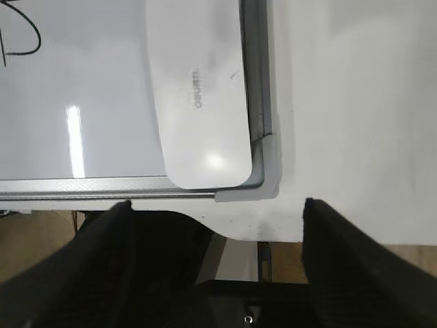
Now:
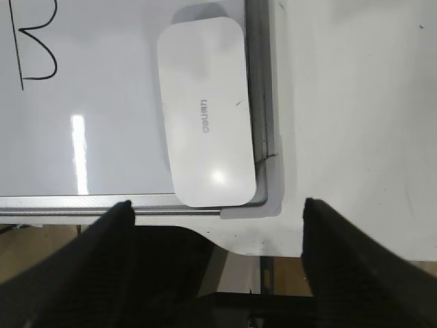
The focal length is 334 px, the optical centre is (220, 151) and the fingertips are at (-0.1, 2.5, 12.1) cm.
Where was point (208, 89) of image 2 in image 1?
[200, 57]
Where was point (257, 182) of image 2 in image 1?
[253, 162]
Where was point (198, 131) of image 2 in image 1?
[190, 107]
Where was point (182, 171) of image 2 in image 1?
[174, 151]
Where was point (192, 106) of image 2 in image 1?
[183, 78]
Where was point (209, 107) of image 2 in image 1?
[202, 80]
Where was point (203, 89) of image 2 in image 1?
[196, 56]
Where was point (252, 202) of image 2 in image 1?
[248, 184]
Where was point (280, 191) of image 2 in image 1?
[277, 172]
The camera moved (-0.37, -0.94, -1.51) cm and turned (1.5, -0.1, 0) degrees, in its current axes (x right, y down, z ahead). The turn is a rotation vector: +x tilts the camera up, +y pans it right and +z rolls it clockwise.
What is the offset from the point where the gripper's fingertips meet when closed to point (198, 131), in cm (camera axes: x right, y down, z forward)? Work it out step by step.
Match in image 1: (190, 107)
Lens distortion: small
Corrected for the turn = (190, 107) rotated by (-1.5, 0.1, 0) degrees = (191, 116)
Parallax in y = 116 − 131 = -15 px
Pixels from centre = 116 − 151 = -35 px
Depth = (focal length × move down − pixels from centre × move ahead) / parallax = (334 × (-0.94) − (-35) × (-1.51)) / (-15) = (-313.96 − 52.85) / (-15) = -366.81 / (-15) = 24.5 cm
Right of the camera = (x − centre x) × depth / focal length = (198 − 220) × 24.5 / 334 = -1.6 cm
Down from the camera = (y − centre y) × depth / focal length = (131 − 151) × 24.5 / 334 = -1.5 cm
From the fingertips = (right, down, depth) − fingertips = (-1.6, -1.5, 24.5) − (-0.1, 2.5, 12.1) = (-1.5, -4.0, 12.4) cm
Between the fingers? no
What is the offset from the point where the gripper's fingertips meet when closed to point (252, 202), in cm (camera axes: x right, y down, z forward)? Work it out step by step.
Match in image 1: (248, 184)
Lens distortion: small
Corrected for the turn = (248, 184) rotated by (-1.5, 0.1, 0) degrees = (249, 193)
Parallax in y = 193 − 202 = -9 px, too small to triangulate
Depth by eye ≈ 27.6 cm
Right of the camera = (x − centre x) × depth / focal length = (252 − 220) × 27.6 / 334 = 2.6 cm
Down from the camera = (y − centre y) × depth / focal length = (202 − 151) × 27.6 / 334 = 4.2 cm
From the fingertips = (right, down, depth) − fingertips = (2.6, 4.2, 27.6) − (-0.1, 2.5, 12.1) = (2.7, 1.7, 15.5) cm
Between the fingers? no
